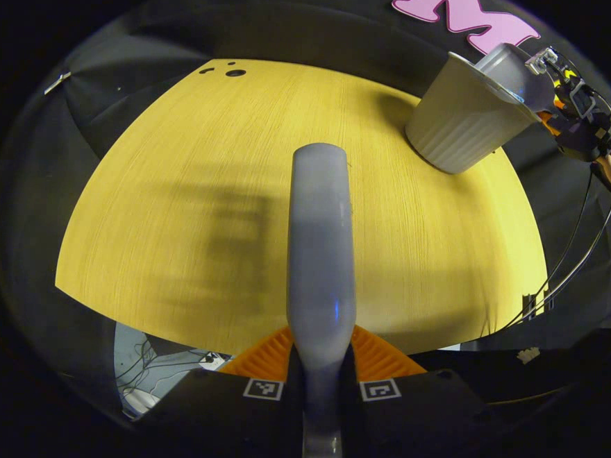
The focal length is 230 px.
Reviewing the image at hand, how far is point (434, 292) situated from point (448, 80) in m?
0.413

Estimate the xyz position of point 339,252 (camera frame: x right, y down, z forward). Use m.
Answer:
(0.018, 0.014, 0.113)

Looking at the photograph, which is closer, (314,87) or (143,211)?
(143,211)

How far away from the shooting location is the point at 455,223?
34.0cm

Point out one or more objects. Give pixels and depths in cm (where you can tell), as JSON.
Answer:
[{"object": "yellow desktop", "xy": [171, 207], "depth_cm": 26.6}, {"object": "small broom", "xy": [319, 248], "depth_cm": 11.3}, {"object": "dustpan", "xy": [513, 74]}, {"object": "bin", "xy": [459, 127], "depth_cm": 27.8}]

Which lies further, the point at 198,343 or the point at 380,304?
the point at 380,304

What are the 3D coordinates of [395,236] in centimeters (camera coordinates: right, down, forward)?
(13.2, 1.3, 30.7)

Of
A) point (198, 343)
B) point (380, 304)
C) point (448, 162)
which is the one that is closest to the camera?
point (198, 343)

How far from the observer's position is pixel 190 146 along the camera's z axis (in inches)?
12.20

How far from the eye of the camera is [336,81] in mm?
460

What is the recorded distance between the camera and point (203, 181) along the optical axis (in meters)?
0.290

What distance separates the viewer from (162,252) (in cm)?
24.1

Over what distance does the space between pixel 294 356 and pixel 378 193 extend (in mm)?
297

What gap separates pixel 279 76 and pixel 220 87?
153mm

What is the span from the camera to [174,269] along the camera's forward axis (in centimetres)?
23.7

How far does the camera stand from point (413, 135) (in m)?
0.379

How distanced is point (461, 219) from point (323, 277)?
1.232 ft

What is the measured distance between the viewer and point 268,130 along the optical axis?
0.347 meters
